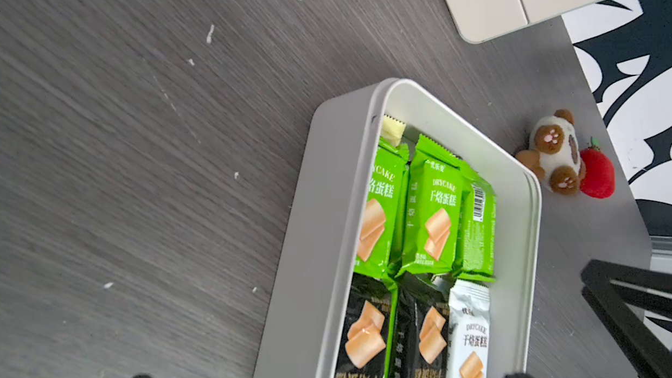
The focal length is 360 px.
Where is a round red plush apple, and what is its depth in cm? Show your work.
Position in the image: (597, 183)
Edge pixels: (597, 143), (598, 198)
Apparent size = √((598 - 597)² + (198 - 143)²) = 55 px
Real size ≈ 7.1 cm
Depth = focal length × real size / apparent size = 360 × 7.1 / 55 = 46.5 cm
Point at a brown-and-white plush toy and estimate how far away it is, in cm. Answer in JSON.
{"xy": [550, 158], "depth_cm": 37.4}
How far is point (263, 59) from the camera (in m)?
0.202
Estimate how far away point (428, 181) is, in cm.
23.2
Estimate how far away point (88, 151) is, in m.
0.151
